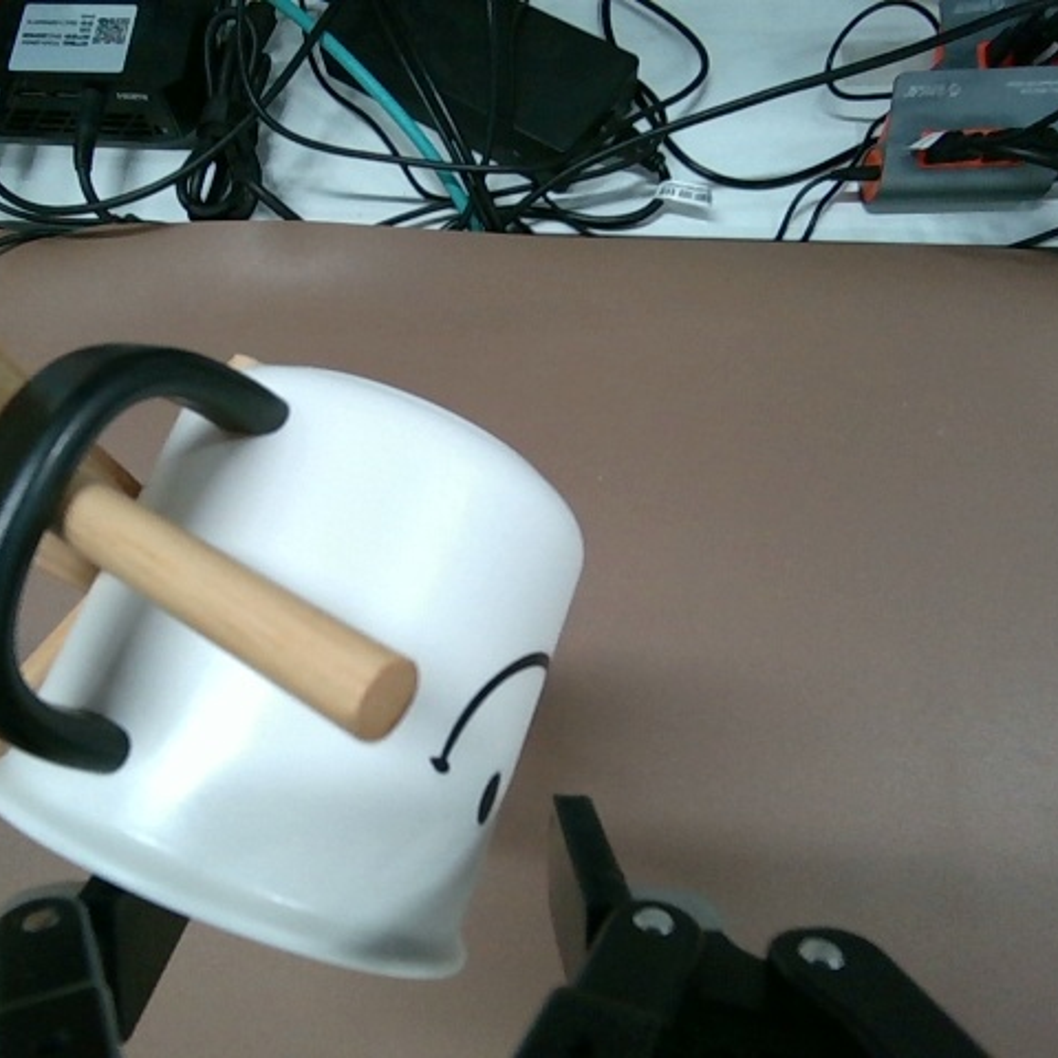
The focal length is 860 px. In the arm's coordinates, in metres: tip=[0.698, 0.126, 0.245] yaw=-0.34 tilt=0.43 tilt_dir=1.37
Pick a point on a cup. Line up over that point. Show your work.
Cup: at (307, 838)
Spot straight below the gripper: (370, 861)
Error right in the picture: about -0.004 m
Error up in the picture: about 0.004 m
Picture right, in the arm's axes = (cos(yaw), sin(yaw)) = (cos(-0.34), sin(-0.34)) = (0.943, -0.333)
Picture up, in the arm's axes = (-sin(yaw), cos(yaw)) = (0.333, 0.943)
Move = error right * picture right + error up * picture up = -0.004 * (0.943, -0.333) + 0.004 * (0.333, 0.943) = (-0.002, 0.005) m
Target = tip + move = (0.698, 0.126) + (-0.002, 0.005) = (0.696, 0.131) m
Length of the move = sqrt((-0.002)^2 + 0.005^2) = 0.005 m
Lined up already (within 0.02 m)? 0.005 < 0.02, so yes
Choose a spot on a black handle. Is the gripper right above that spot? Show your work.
Black handle: at (7, 501)
Spot straight below the gripper: (370, 861)
Error right in the picture: about -0.033 m
Error up in the picture: about 0.042 m
Picture right, in the arm's axes = (cos(yaw), sin(yaw)) = (cos(-0.34), sin(-0.34)) = (0.943, -0.333)
Picture up, in the arm's axes = (-sin(yaw), cos(yaw)) = (0.333, 0.943)
Move = error right * picture right + error up * picture up = -0.033 * (0.943, -0.333) + 0.042 * (0.333, 0.943) = (-0.017, 0.051) m
Target = tip + move = (0.698, 0.126) + (-0.017, 0.051) = (0.681, 0.177) m
Length of the move = sqrt((-0.017)^2 + 0.051^2) = 0.054 m
Lined up (within 0.02 m)? 0.054 >= 0.02, so no
